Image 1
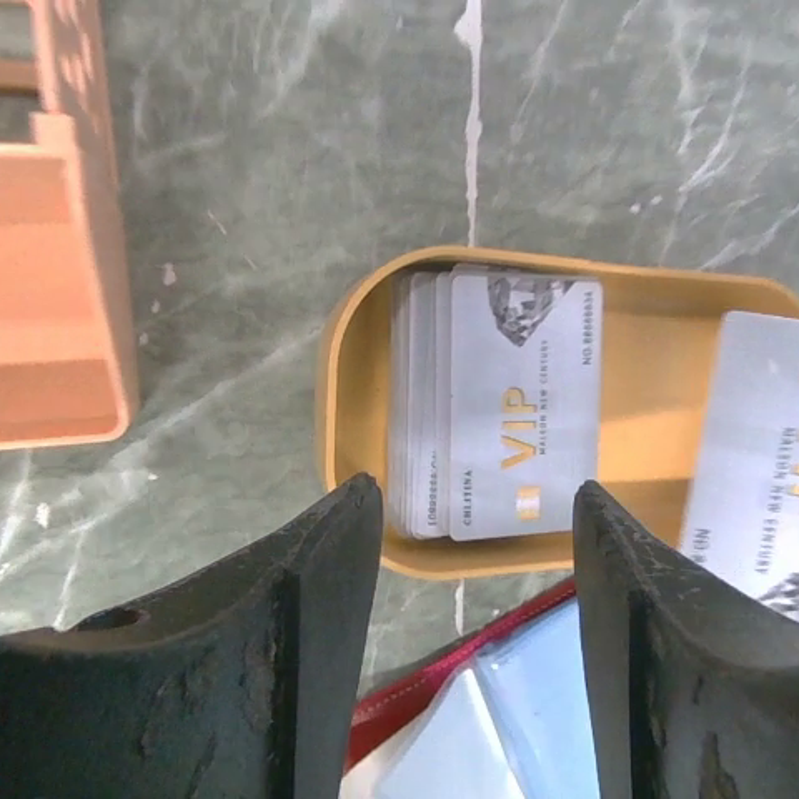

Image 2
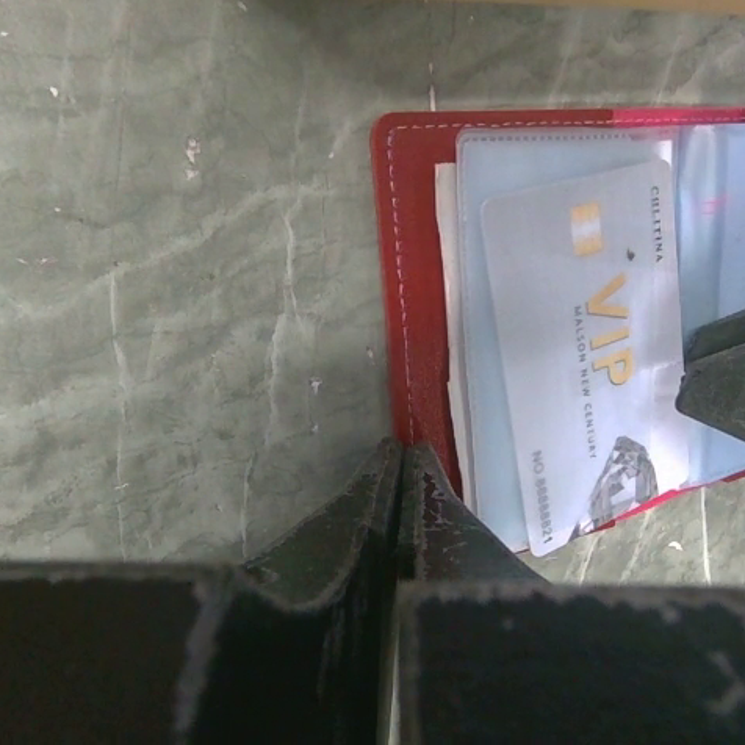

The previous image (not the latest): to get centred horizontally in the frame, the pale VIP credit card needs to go left.
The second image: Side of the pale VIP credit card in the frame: right.
